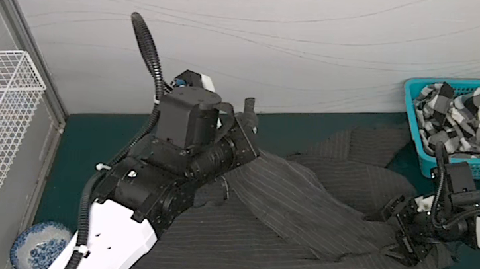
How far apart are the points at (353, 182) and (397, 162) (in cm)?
13.1
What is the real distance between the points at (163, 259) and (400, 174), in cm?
55.4
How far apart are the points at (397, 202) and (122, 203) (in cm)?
54.2
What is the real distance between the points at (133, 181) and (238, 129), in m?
0.180
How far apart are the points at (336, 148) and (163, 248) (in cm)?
46.7
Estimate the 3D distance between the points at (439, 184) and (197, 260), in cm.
48.5
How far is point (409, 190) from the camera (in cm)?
107.9
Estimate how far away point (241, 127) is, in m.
0.642
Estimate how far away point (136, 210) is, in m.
0.486
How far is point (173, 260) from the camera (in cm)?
96.3
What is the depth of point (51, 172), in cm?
112.8
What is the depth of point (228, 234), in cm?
101.3
